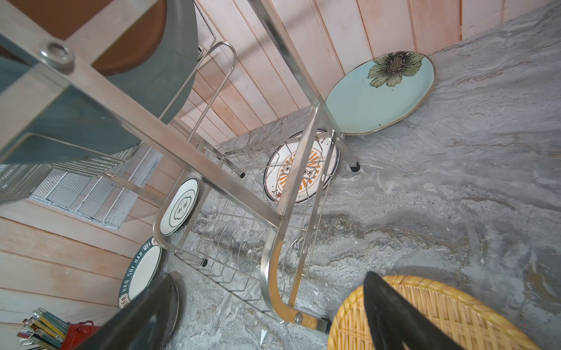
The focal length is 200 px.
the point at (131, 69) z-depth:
0.134 meters
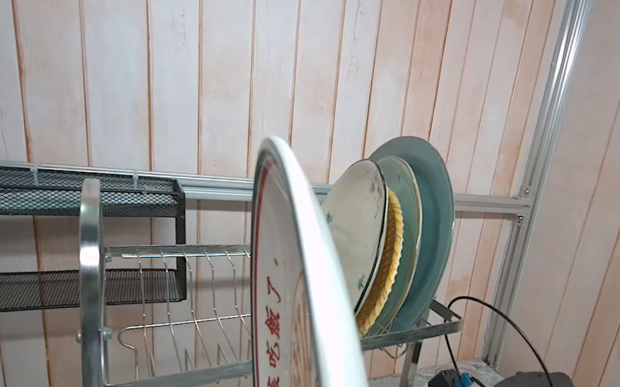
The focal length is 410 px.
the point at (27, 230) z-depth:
0.618 meters
